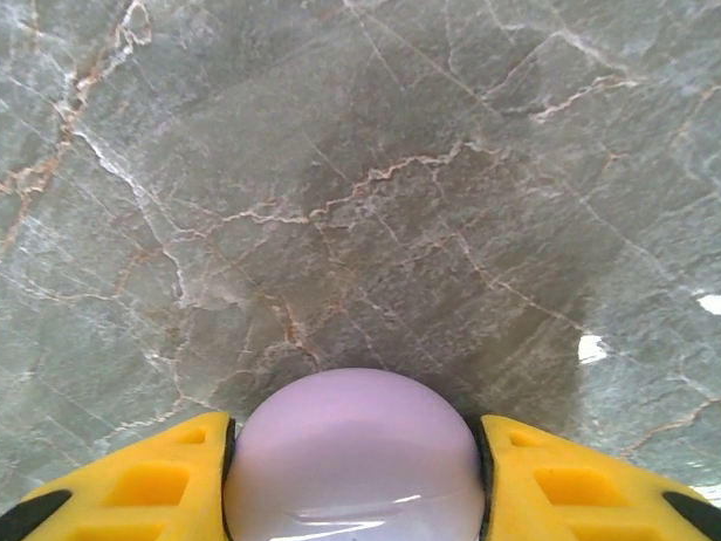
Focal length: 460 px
Input: Find the depth of the spot at [572, 445]. Answer in cm.
Output: 7.6 cm
Input: How far from the camera would you say the spot at [97, 24] is in cm?
Output: 8.0 cm
Input: Are the camera and the lilac case seen at [356, 430] separated by more than 3 cm? True or false?
Output: True
Input: If I drew a straight line from the spot at [572, 445] to the lilac case seen at [356, 430], how long would it be in cm?
Output: 3.6 cm
